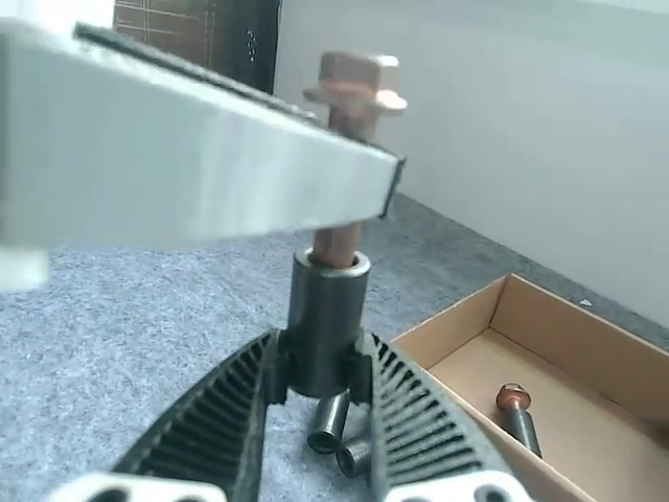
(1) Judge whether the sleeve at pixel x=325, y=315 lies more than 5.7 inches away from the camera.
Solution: no
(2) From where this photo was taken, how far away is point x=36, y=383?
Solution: 10.5 inches
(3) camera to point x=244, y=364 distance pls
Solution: 4.1 inches
